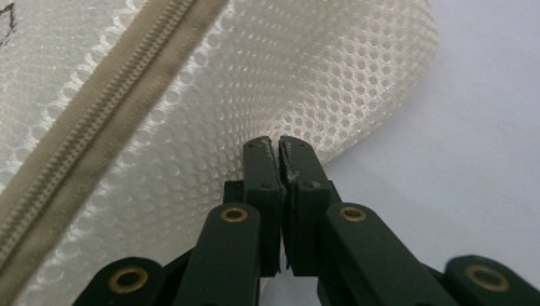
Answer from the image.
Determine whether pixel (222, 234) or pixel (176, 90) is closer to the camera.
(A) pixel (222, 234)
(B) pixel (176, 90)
(A)
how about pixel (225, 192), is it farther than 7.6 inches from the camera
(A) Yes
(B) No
(B)
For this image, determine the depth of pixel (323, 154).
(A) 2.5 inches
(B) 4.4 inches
(B)
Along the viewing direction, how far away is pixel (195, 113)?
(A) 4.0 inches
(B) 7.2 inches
(A)
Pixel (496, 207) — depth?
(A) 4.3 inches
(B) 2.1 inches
(A)
